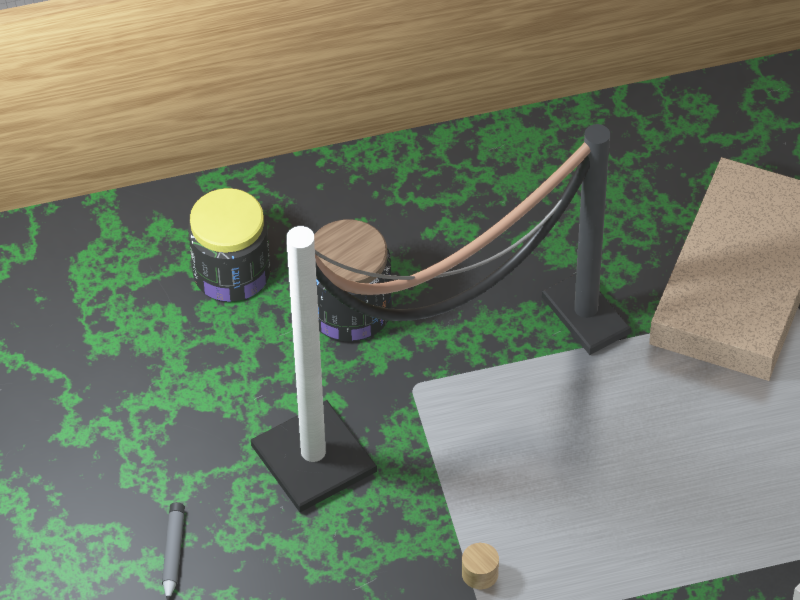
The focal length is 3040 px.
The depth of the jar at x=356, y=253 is 3.17m.
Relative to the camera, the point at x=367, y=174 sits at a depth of 3.38m.
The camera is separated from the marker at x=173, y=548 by 3.07m.
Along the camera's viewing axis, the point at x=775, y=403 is 3.19m out.
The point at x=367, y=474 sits 3.13m from the camera.
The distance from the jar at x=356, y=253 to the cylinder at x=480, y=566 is 0.37m.
